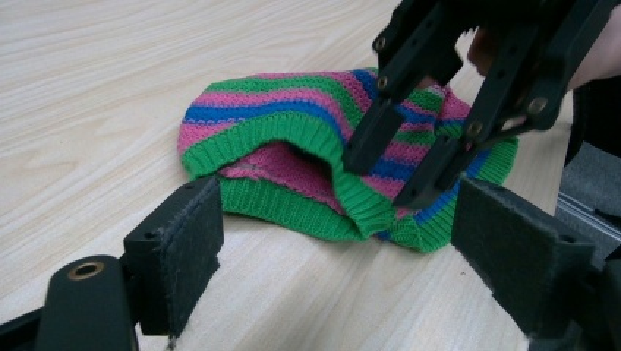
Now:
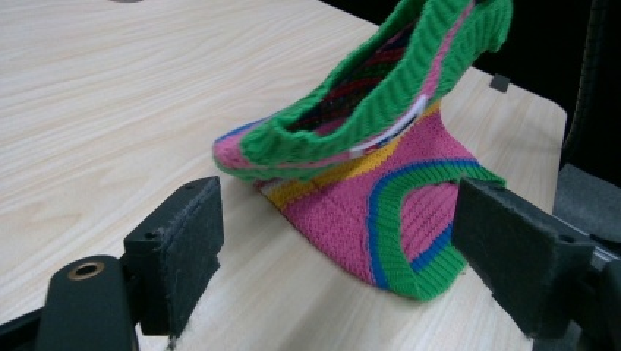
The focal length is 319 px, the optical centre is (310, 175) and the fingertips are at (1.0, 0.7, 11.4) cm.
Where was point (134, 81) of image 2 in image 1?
[129, 33]
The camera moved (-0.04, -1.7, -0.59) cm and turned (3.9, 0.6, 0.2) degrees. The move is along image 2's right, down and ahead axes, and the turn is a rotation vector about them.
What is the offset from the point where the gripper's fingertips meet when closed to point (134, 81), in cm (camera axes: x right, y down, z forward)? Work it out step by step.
Same point in image 1: (129, 33)
Lens distortion: small
With the camera's turn undone = (129, 33) rotated by (-3.9, -0.6, -0.2) degrees = (129, 58)
Parallax in y = 58 - 81 = -23 px
Pixels from centre = 58 - 175 = -117 px
Depth = (focal length * move down - pixels from centre * move ahead) / parallax = (319 * (-1.7) - (-117) * (-0.59)) / (-23) = (-542.3 - 69.03) / (-23) = -611.33 / (-23) = 26.6 cm
Right of the camera: about -14.9 cm
Down from the camera: about -8.0 cm
Offset = (right, down, depth) - fingertips = (-14.9, -8.0, 26.6) - (1.0, 0.7, 11.4) = (-15.9, -8.7, 15.2) cm
Between the fingers? no
